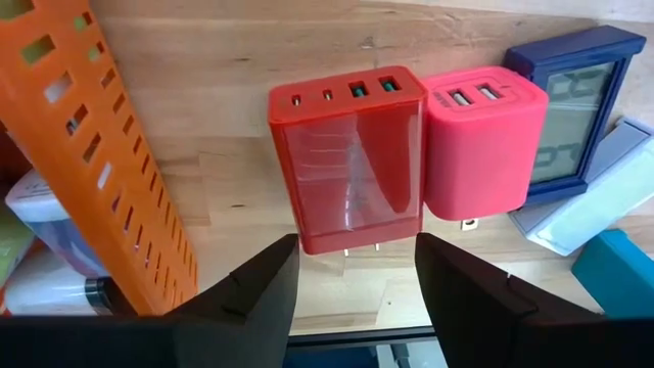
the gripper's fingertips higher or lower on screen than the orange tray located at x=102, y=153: Lower.
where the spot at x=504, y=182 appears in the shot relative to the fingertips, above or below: Above.
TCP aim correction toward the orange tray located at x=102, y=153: Left by 6 centimeters, then up by 4 centimeters.
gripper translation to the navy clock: Right by 7 centimeters, then up by 4 centimeters, then forward by 2 centimeters.
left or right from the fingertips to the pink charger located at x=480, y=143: Right.
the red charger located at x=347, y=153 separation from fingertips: 3 centimeters.
